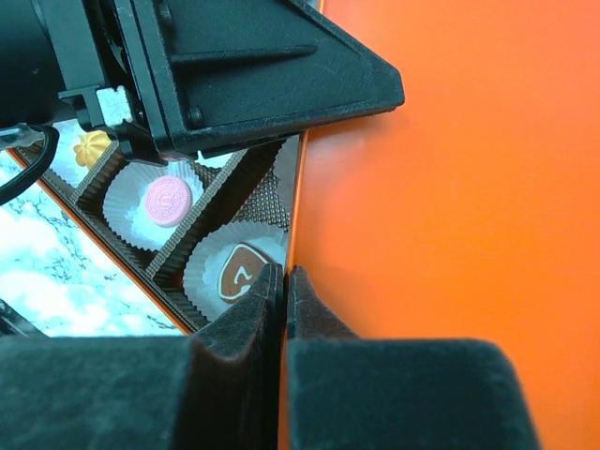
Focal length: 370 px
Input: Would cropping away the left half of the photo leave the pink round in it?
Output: No
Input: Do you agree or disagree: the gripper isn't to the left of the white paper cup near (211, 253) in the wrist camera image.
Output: Agree
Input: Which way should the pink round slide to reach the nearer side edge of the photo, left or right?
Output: Left
